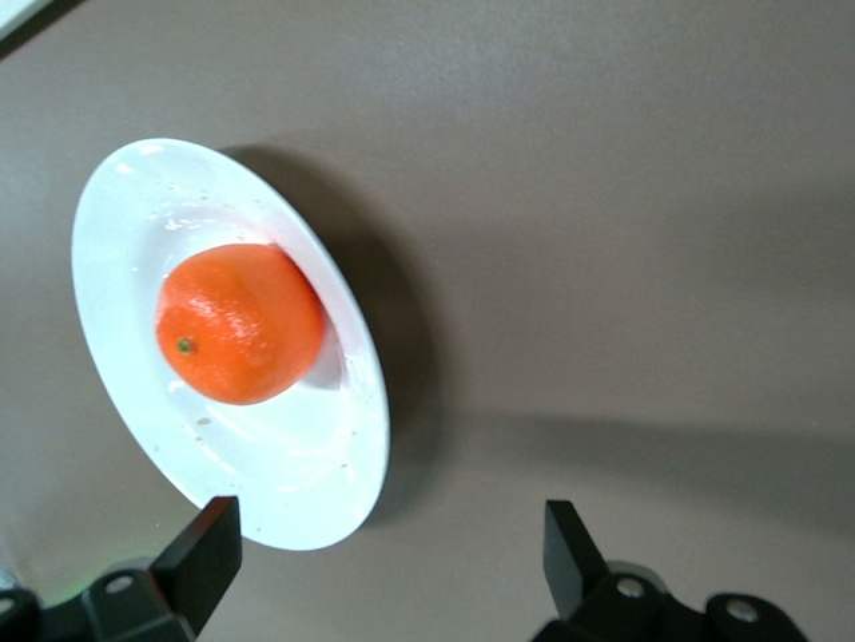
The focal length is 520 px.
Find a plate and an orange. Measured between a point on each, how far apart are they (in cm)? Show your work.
Plate: at (301, 455), depth ≈ 29.4 cm
Orange: at (238, 317), depth ≈ 21.6 cm
Gap in the image plane ≈ 7.8 cm
Depth gap = 29.4 - 21.6 = 7.8 cm
Total distance = sqrt(gap in the image plane^2 + depth gap^2) = sqrt(7.8^2 + 7.8^2) = 11.0 cm
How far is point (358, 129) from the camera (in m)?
0.216
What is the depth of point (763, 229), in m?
0.160
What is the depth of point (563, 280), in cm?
19.6
